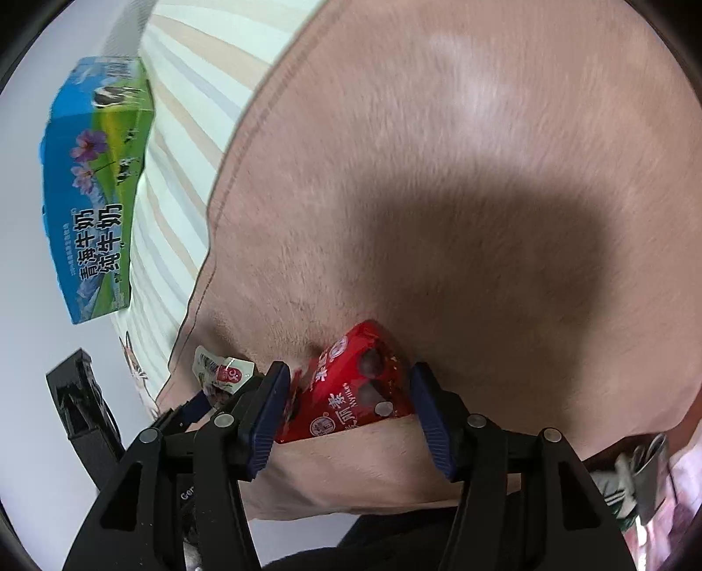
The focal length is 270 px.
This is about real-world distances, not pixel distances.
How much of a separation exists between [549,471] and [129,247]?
0.40 metres

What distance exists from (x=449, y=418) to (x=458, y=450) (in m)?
0.01

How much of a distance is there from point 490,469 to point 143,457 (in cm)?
10.0

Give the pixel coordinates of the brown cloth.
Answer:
[439, 176]

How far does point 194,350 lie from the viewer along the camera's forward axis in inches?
8.42

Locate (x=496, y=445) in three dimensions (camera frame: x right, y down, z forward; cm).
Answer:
(4.3, 4.4, 6.2)

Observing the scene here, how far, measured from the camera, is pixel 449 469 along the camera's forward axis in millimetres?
65

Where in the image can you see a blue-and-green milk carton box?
[97, 185]

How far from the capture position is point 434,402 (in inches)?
3.56

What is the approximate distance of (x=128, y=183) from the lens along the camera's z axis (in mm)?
186

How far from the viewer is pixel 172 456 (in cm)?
6.2

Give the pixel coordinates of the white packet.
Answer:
(222, 374)

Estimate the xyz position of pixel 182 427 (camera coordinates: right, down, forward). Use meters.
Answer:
(-0.163, 0.130, 0.208)

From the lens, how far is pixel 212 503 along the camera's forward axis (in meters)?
0.04

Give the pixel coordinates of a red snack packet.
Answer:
(351, 387)

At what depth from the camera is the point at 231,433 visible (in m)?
0.07

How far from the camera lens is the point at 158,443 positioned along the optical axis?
0.06 meters
